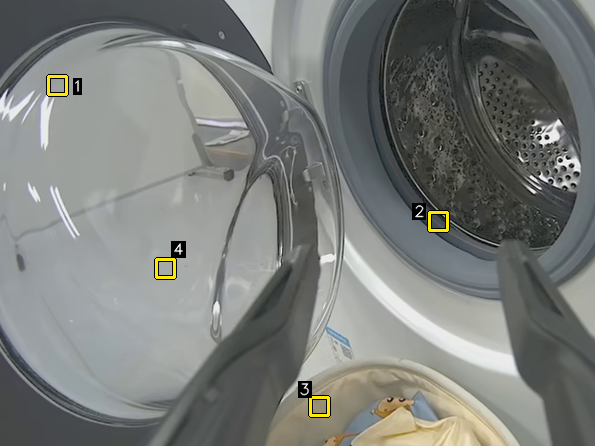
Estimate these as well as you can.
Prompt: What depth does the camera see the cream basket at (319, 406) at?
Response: 22.3 in

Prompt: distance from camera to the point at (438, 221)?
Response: 21.2 in

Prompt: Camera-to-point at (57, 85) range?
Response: 11.3 in

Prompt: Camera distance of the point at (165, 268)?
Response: 13.5 in

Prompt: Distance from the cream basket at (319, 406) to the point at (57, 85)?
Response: 17.2 in

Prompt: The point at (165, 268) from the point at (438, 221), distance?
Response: 12.8 in

